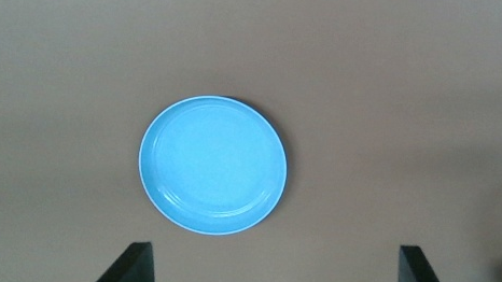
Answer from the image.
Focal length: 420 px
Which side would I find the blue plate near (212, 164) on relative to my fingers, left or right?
Left
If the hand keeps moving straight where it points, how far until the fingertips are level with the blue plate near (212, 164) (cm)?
41.0 cm
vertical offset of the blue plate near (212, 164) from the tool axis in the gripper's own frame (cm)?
7.1 cm down
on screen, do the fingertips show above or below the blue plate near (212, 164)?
Below
